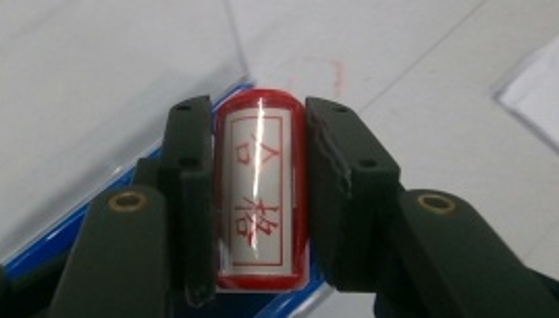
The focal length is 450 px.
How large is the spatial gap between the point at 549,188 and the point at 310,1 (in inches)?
5.48

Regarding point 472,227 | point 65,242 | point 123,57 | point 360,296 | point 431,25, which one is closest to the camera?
point 472,227

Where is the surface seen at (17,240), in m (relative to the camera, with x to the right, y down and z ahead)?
(-0.109, 0.034, 0.174)

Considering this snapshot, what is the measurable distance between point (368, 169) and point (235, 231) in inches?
1.35

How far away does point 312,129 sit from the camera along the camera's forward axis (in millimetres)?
107

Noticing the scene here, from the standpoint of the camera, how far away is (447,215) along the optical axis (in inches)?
3.16

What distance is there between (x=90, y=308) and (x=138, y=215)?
22 millimetres

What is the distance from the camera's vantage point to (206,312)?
162 millimetres

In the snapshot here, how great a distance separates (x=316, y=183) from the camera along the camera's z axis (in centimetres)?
10.3

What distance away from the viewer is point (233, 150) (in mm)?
105

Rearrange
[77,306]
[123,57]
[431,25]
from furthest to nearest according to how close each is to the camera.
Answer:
1. [431,25]
2. [123,57]
3. [77,306]

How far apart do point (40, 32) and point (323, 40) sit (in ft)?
0.447

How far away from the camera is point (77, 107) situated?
0.197 m

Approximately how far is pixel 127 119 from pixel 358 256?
0.141m

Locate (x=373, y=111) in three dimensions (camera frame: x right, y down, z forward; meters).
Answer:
(0.042, -0.022, 0.215)

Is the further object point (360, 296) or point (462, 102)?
point (462, 102)

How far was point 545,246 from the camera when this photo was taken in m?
0.202

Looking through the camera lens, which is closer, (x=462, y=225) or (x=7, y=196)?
(x=462, y=225)

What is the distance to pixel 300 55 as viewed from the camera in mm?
220

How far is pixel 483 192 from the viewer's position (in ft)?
0.680

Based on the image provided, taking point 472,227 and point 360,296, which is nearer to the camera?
point 472,227

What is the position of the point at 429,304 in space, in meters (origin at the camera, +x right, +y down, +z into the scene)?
(0.022, 0.021, 0.067)

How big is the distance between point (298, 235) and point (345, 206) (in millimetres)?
22
